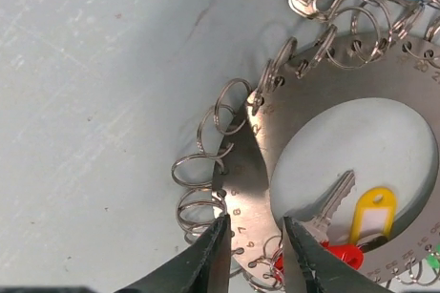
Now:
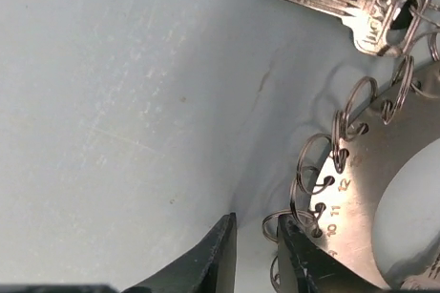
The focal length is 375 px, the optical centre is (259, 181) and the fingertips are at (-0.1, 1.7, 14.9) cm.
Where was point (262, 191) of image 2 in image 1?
[182, 124]
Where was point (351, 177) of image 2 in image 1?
[262, 123]
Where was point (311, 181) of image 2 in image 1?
[226, 121]
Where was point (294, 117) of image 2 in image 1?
[224, 58]
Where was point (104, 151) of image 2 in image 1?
[23, 51]
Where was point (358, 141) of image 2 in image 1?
[274, 92]
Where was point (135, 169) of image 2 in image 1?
[54, 77]
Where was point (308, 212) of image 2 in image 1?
[219, 149]
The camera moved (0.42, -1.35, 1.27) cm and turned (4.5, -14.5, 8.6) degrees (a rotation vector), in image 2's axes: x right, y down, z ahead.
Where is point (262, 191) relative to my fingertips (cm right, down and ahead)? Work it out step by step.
Same point in image 1: (182, 124)
Lens distortion: small
Without the rotation = (182, 124) rotated by (-4.5, 14.5, -8.6) degrees = (273, 160)
Disparity in y = 160 - 191 = -31 px
Pixels from centre = 160 - 181 = -21 px
Depth = (focal length × move down - pixels from centre × move ahead) / disparity = (375 × (-1.35) - (-21) × 1.27) / (-31) = (-506.25 - (-26.67)) / (-31) = -479.58 / (-31) = 15.5 cm
Right of the camera = (x - centre x) × depth / focal length = (262 - 259) × 15.5 / 375 = 0.1 cm
Down from the camera = (y - centre y) × depth / focal length = (191 - 181) × 15.5 / 375 = 0.4 cm
Offset = (right, down, depth) - fingertips = (0.1, 0.4, 15.5) - (-0.1, 1.7, 14.9) = (0.2, -1.3, 0.6) cm
If I closed now, would that point be between the fingertips? maybe
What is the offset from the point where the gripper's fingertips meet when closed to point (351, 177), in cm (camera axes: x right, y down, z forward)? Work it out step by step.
Same point in image 1: (262, 123)
Lens distortion: small
Without the rotation = (262, 123) rotated by (-4.5, 14.5, -8.6) degrees = (352, 144)
Disparity in y = 144 - 177 = -33 px
Pixels from centre = 144 - 181 = -37 px
Depth = (focal length × move down - pixels from centre × move ahead) / disparity = (375 × (-1.35) - (-37) × 1.27) / (-33) = (-506.25 - (-46.99)) / (-33) = -459.26 / (-33) = 13.9 cm
Right of the camera = (x - centre x) × depth / focal length = (351 - 259) × 13.9 / 375 = 3.4 cm
Down from the camera = (y - centre y) × depth / focal length = (177 - 181) × 13.9 / 375 = -0.1 cm
Offset = (right, down, depth) - fingertips = (3.4, -0.1, 13.9) - (-0.1, 1.7, 14.9) = (3.5, -1.8, -1.0) cm
If I closed now, would that point be between the fingertips? no
